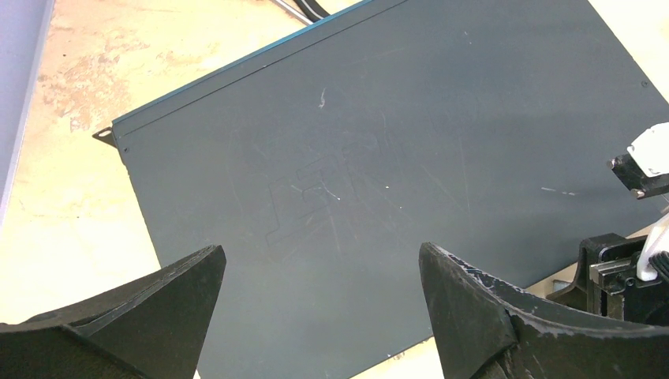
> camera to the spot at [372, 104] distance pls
~29.8 cm
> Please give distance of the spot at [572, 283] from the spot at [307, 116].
~23.8 cm
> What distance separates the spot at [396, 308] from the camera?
~26.2 cm
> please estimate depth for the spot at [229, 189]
~29.3 cm
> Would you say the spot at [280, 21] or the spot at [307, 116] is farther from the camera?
The spot at [280, 21]
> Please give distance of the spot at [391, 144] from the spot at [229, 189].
~14.4 cm
